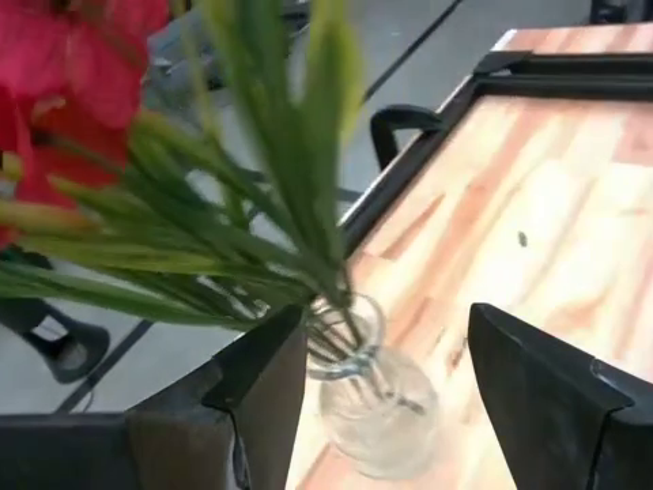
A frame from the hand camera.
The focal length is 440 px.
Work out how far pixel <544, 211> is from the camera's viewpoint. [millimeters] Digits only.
403
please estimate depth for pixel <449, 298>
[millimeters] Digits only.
373
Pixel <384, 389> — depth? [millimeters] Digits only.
240
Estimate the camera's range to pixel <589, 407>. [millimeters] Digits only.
59
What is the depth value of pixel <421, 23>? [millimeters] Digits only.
3087
